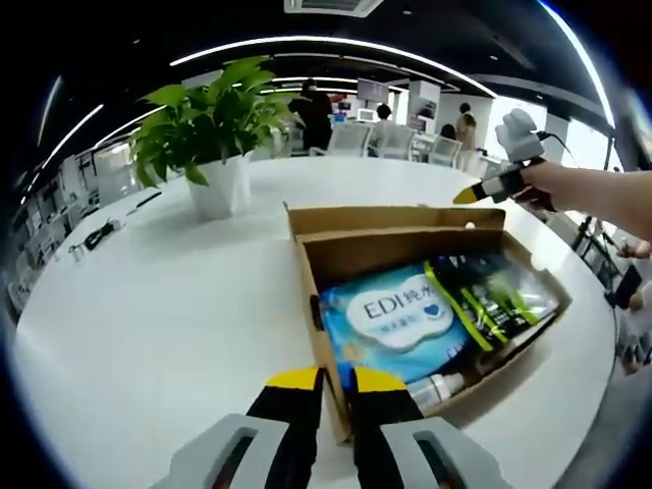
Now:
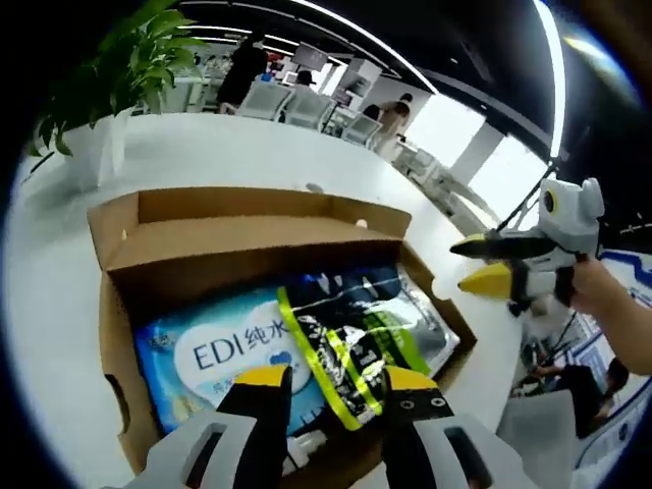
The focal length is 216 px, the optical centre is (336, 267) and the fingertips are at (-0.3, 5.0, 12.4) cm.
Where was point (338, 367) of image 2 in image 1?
[474, 312]
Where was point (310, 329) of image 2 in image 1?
[450, 289]
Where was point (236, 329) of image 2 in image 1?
[396, 291]
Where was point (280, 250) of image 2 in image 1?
[422, 234]
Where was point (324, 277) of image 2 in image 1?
[453, 256]
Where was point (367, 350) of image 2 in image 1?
[492, 303]
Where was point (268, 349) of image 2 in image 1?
[421, 303]
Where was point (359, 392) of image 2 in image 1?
[490, 329]
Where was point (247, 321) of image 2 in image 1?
[403, 286]
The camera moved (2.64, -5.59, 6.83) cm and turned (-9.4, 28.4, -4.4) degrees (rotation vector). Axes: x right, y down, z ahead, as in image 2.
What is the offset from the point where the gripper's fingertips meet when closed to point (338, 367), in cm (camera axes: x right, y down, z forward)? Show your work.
Same point in image 1: (474, 312)
Lens distortion: significant, but it mostly cancels in the depth
With the camera's turn undone = (474, 312) rotated by (9.4, -28.4, 4.4) degrees = (349, 276)
Disparity in y = 276 − 367 = -91 px
Pixels from centre = 276 − 267 = 9 px
Depth = (focal length × move down − pixels from centre × move ahead) / disparity = (216 × (-5.59) − 9 × 6.83) / (-91) = (-1207.44 − 61.47) / (-91) = -1268.91 / (-91) = 13.9 cm
Right of the camera ≈ 0.1 cm
Down from the camera ≈ 7.0 cm
From the fingertips = (right, down, depth) − fingertips = (0.1, 7.0, 13.9) − (-0.3, 5.0, 12.4) = (0.4, 2.0, 1.5) cm
Would the fingertips close on that exact spot? no
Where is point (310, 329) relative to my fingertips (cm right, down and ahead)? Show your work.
Same point in image 1: (450, 289)
Lens distortion: small
With the camera's turn undone = (450, 289) rotated by (9.4, -28.4, 4.4) degrees = (333, 256)
Disparity in y = 256 − 329 = -73 px
Pixels from centre = 256 − 267 = -11 px
Depth = (focal length × move down − pixels from centre × move ahead) / disparity = (216 × (-5.59) − (-11) × 6.83) / (-73) = (-1207.44 − (-75.13)) / (-73) = -1132.31 / (-73) = 15.5 cm
Right of the camera ≈ -1.9 cm
Down from the camera ≈ 4.6 cm
From the fingertips = (right, down, depth) − fingertips = (-1.9, 4.6, 15.5) − (-0.3, 5.0, 12.4) = (-1.6, -0.4, 3.1) cm
Would the fingertips close on that exact spot? no
